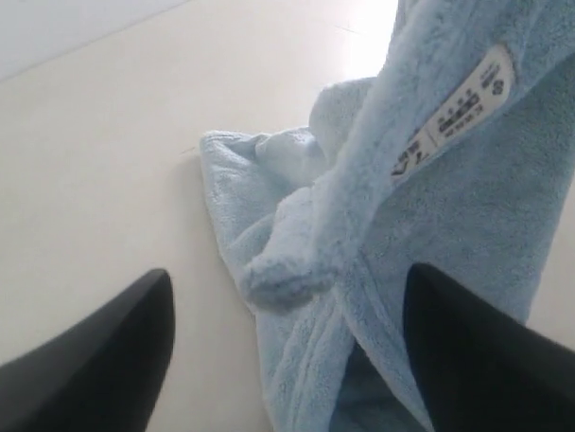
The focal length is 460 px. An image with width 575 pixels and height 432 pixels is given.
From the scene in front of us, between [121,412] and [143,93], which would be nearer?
[121,412]

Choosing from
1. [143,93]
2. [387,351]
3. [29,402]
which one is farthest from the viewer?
[143,93]

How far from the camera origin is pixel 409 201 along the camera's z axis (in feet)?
0.736

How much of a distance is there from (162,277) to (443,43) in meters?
0.102

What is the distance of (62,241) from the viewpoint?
0.365m

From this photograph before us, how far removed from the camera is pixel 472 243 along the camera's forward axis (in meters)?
0.233

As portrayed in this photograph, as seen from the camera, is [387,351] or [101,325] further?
[387,351]

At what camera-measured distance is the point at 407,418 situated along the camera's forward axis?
0.994 feet

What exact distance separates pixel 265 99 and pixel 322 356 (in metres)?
0.383

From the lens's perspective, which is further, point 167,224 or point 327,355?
point 167,224

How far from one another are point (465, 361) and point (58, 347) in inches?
2.81

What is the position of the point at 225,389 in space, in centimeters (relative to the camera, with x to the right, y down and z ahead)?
(-3.9, 11.0, 30.2)

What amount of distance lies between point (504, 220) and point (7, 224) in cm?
35.5

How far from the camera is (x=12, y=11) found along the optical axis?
0.494m

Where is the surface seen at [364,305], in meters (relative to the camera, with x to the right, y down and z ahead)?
(0.040, 0.047, 0.245)

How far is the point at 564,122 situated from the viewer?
0.195 meters

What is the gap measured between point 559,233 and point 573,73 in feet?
1.112

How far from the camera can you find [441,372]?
9.9 cm

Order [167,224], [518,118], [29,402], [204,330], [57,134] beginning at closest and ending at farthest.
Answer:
[29,402], [518,118], [204,330], [167,224], [57,134]

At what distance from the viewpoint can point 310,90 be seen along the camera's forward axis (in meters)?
0.604

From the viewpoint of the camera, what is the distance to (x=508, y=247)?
228mm

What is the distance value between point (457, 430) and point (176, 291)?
0.281 meters

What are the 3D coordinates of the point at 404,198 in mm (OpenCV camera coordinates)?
(56, -8, 223)
